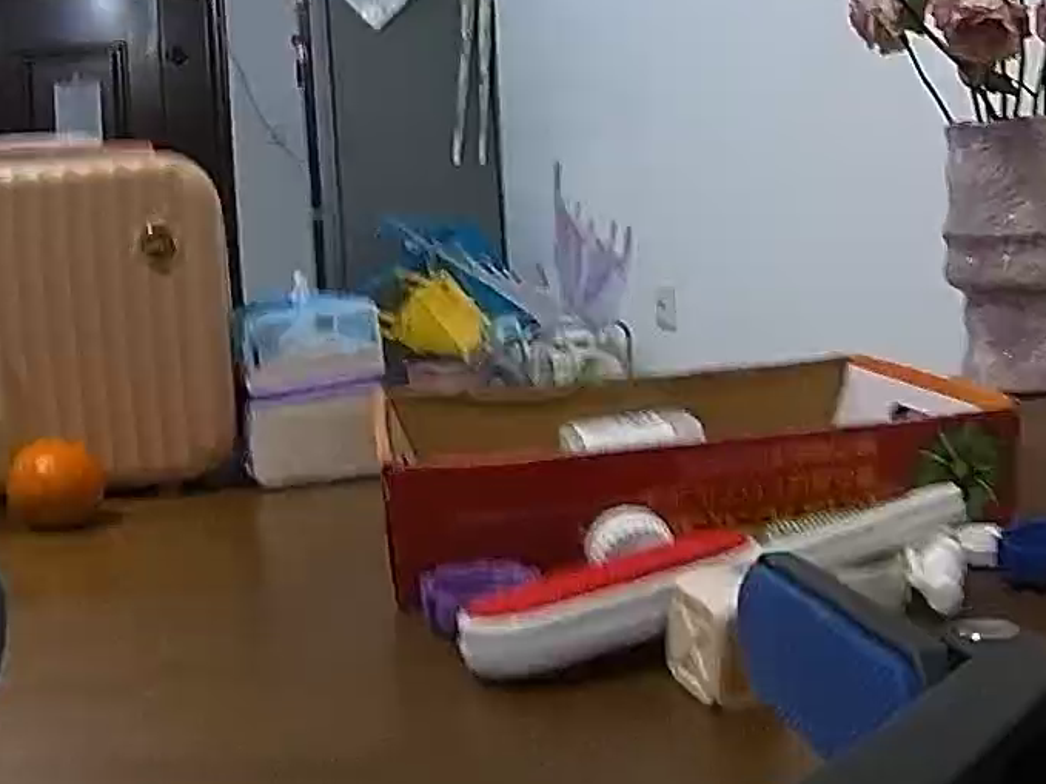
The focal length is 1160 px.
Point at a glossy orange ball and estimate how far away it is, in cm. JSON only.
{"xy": [51, 487], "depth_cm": 69.6}
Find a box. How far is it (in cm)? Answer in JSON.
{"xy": [478, 479], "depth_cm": 52.1}
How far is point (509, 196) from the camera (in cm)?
343.6
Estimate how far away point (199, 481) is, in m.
0.820
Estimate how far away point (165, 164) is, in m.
0.790
